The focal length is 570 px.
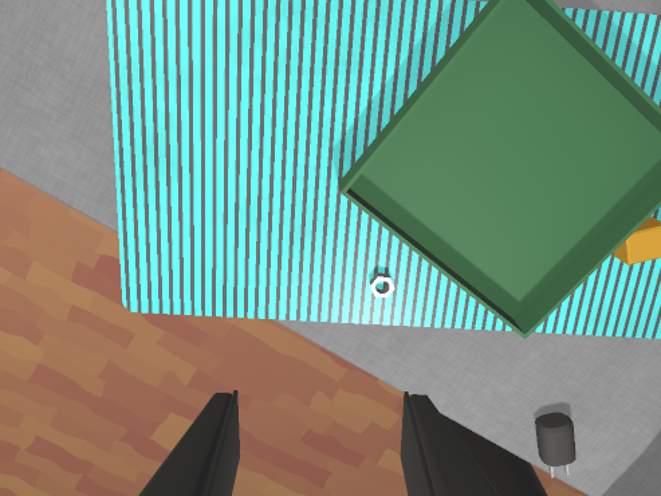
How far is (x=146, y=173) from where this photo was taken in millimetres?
398

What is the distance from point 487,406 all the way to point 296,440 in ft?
2.764

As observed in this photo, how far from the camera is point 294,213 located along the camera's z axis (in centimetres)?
41.0

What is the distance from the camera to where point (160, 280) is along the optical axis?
0.424m

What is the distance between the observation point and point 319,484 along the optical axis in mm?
1275

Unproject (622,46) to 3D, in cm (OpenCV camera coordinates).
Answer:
(19.4, -13.4, 38.0)

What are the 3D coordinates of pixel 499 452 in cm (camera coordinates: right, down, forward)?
(18.2, 22.0, 61.4)

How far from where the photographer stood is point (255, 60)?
37.6 centimetres

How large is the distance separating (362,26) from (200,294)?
222mm

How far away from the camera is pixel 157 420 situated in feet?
3.963

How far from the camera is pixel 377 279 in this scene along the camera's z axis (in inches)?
16.52

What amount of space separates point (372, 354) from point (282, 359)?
0.747 meters

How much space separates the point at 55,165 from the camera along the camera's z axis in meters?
0.394

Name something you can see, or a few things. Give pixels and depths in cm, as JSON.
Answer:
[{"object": "tray", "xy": [522, 160], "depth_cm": 40.0}, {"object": "plug", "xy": [555, 440], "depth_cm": 45.3}, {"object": "nut", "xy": [384, 291], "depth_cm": 42.7}]

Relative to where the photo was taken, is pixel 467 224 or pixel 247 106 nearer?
pixel 247 106

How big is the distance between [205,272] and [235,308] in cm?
3.6
